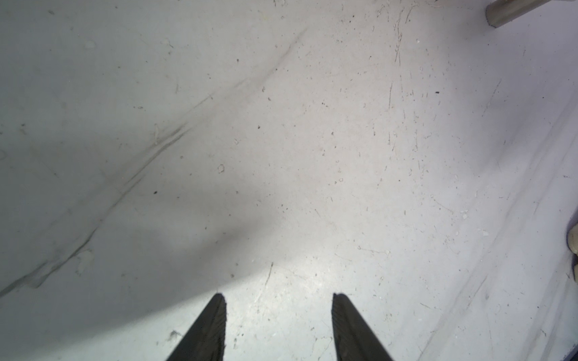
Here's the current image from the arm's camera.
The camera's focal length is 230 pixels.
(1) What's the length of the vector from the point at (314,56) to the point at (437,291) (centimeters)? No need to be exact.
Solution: approximately 21 cm
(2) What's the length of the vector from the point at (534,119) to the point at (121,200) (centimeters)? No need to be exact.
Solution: approximately 41 cm
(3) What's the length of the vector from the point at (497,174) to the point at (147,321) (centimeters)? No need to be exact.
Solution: approximately 32 cm
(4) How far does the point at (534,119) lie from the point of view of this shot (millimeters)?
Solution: approximately 272 mm
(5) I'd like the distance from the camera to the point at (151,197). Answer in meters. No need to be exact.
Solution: approximately 0.12 m
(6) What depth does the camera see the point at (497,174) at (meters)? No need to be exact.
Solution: approximately 0.24 m
